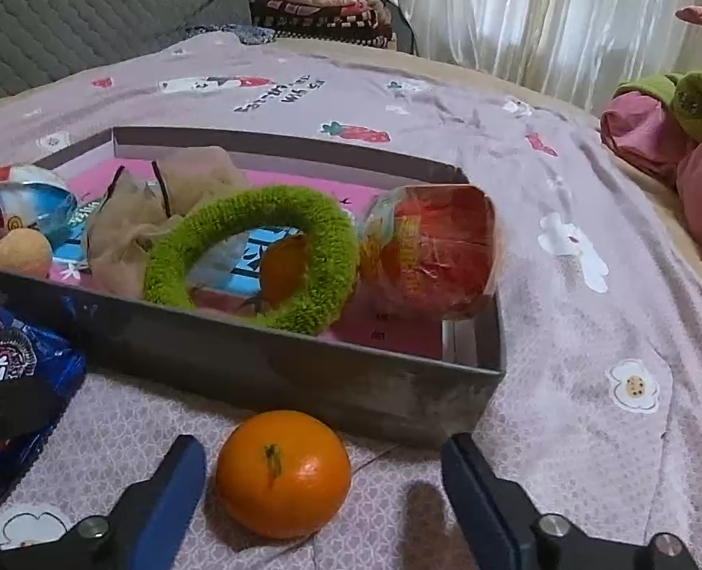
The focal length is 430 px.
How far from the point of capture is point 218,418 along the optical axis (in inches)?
5.18

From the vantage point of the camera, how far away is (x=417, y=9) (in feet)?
7.201

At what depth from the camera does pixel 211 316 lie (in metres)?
0.120

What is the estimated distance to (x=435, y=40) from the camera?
2290mm

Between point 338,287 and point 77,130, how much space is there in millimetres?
397

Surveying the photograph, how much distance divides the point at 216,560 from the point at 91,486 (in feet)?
0.155

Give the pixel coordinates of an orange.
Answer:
[283,474]

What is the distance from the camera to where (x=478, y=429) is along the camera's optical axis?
138mm

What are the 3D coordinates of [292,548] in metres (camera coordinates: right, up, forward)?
(-0.016, -0.074, 0.101)

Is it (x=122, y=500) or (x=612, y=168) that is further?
(x=612, y=168)

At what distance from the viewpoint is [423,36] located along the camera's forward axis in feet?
7.493

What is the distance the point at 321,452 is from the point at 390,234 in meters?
0.079

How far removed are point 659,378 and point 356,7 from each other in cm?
194.1

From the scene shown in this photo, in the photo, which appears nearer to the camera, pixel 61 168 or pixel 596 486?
pixel 596 486

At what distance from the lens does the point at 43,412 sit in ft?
0.349

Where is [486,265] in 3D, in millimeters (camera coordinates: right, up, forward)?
(46, 7, 139)

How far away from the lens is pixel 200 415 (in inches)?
5.15

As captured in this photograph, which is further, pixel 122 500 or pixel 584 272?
pixel 584 272
